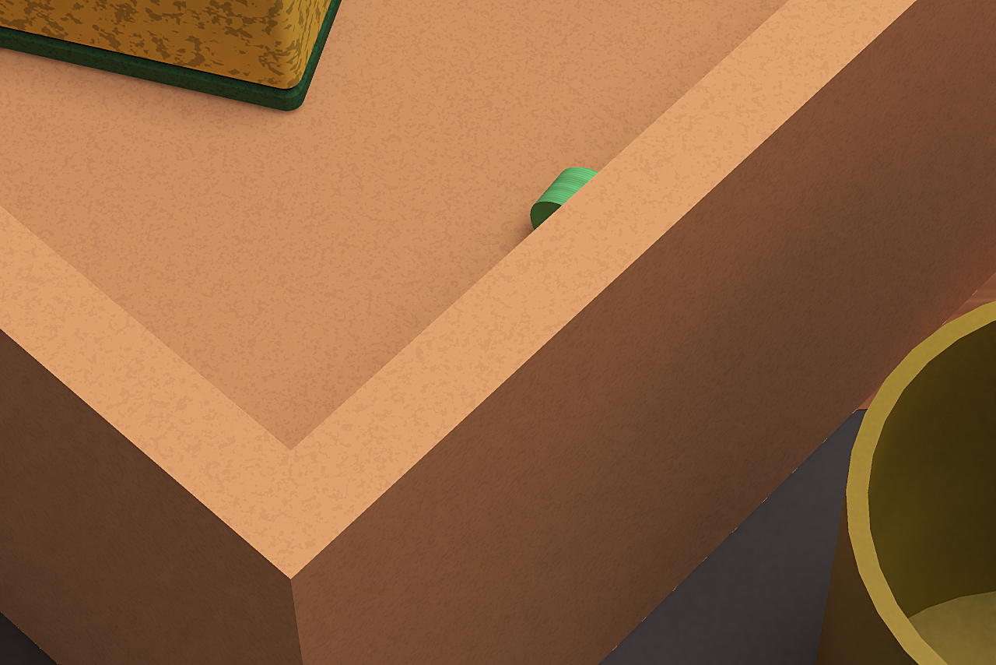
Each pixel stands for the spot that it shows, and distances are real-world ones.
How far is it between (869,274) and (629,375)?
7.3 cm

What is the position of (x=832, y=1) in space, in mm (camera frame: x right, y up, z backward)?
(48, 47, -466)

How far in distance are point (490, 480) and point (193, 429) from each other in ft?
0.150

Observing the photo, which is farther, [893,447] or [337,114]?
[337,114]

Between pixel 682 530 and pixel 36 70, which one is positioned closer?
pixel 682 530

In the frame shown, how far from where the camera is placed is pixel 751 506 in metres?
0.557

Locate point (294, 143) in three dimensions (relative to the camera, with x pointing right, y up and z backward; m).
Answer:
(-0.037, 0.034, -0.596)

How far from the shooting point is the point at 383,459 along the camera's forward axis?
428mm

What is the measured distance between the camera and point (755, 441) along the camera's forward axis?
1.758 feet

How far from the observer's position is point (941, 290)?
0.565 meters

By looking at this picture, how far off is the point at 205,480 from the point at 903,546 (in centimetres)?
13.7

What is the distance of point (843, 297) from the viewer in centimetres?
52.5

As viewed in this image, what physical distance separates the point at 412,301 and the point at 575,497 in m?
0.102

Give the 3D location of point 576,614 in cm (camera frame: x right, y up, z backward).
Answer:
(1.2, -4.5, -51.9)

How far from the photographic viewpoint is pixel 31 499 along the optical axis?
1.598 feet

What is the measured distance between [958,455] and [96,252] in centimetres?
16.9

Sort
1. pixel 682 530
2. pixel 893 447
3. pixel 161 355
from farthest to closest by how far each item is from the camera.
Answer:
pixel 682 530 > pixel 893 447 > pixel 161 355

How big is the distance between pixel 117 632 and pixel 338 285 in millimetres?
100

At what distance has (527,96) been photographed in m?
0.601

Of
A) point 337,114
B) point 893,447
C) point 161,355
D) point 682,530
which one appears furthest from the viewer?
point 337,114

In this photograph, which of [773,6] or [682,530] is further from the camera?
[773,6]

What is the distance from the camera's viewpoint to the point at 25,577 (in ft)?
1.713

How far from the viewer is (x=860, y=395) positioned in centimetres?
56.6
